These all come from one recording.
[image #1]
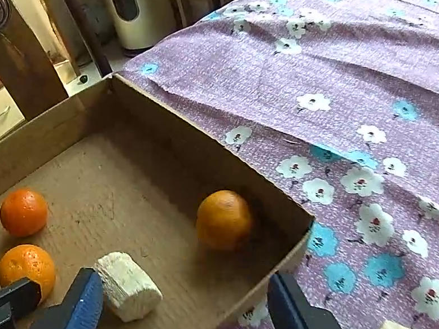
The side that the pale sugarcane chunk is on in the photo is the left.
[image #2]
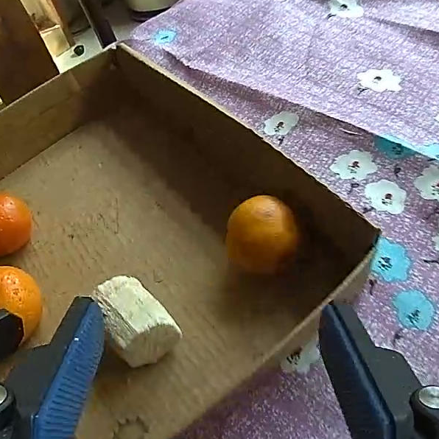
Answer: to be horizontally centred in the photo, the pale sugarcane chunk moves right.
